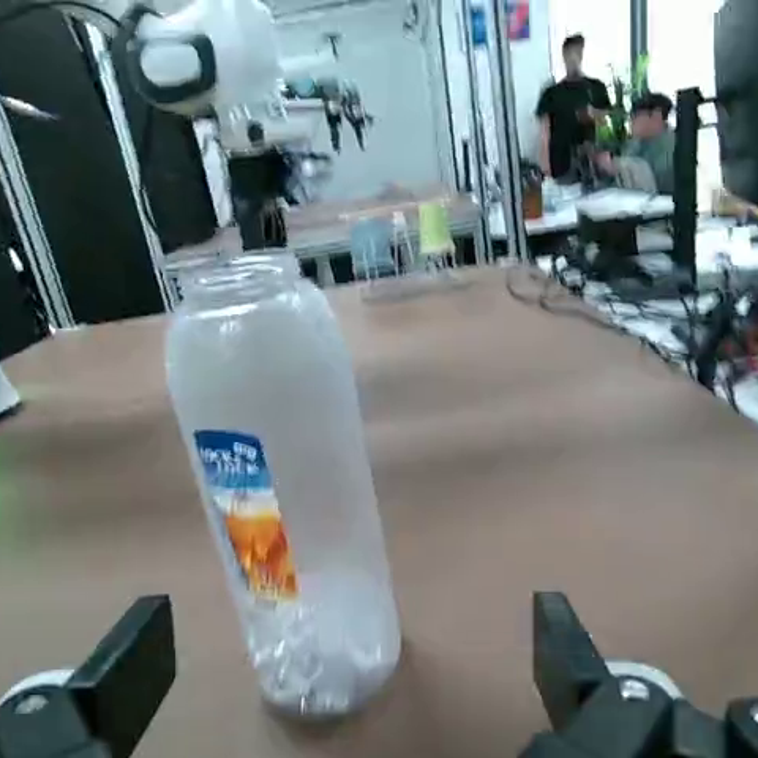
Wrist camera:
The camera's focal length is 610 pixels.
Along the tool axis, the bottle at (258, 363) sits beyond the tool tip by 11.7 centimetres.
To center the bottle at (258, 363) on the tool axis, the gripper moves 5.0 centimetres to the left and 4.9 centimetres up.
